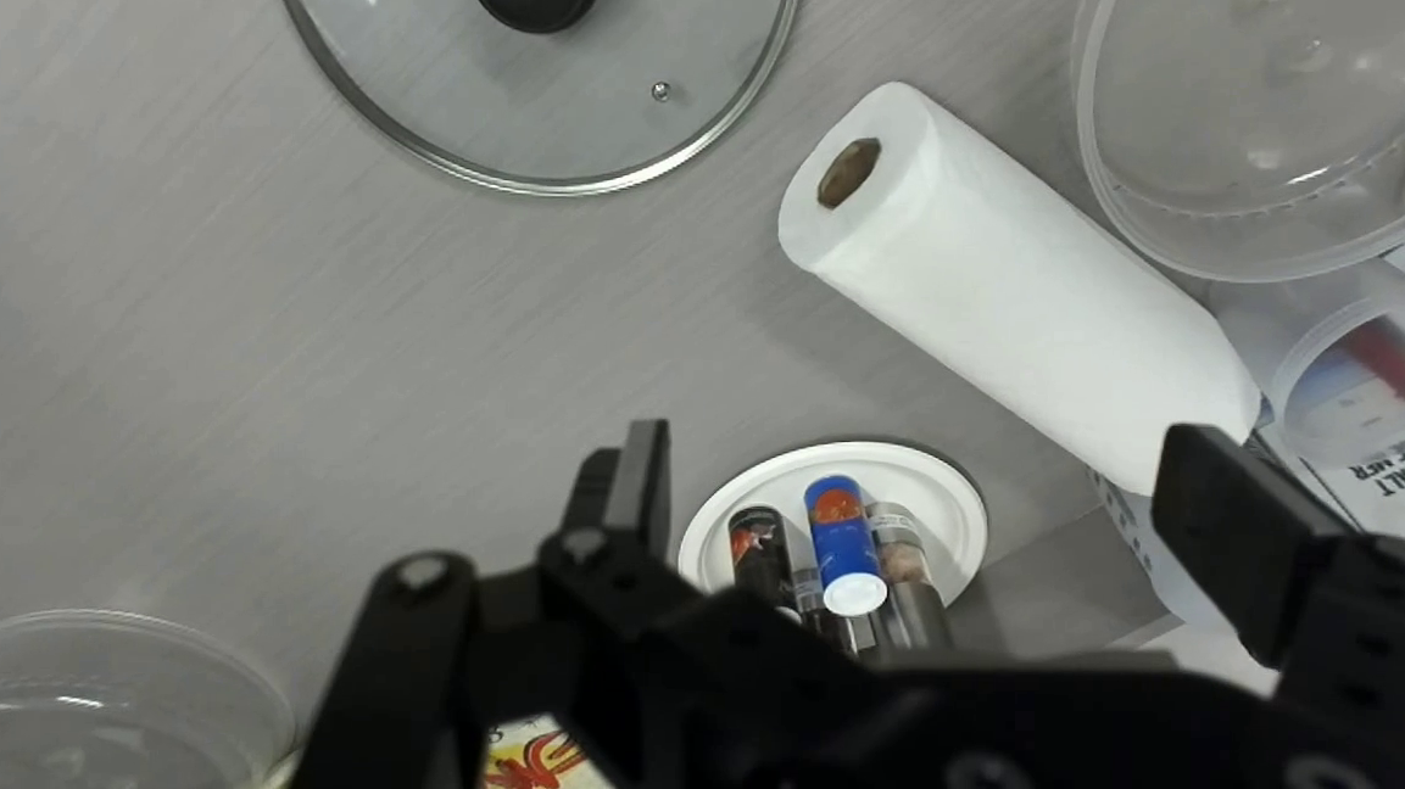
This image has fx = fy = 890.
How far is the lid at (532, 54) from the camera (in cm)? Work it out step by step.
Real size ~ 22.9 cm
Endpoints: (312, 54), (779, 54)
Size in the image = 779 - 312 = 467 px
Depth = focal length * real size / size in the image = 890 * 22.9 / 467 = 43.6 cm
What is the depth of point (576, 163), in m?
0.486
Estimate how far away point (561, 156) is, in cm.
48.2
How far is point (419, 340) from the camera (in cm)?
54.3
